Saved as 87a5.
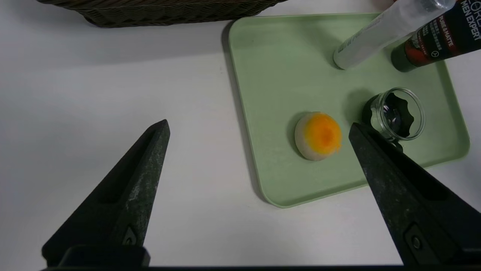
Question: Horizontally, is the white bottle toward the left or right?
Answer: right

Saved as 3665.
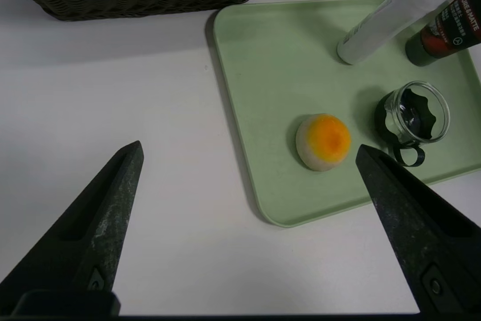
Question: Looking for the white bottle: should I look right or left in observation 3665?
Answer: right

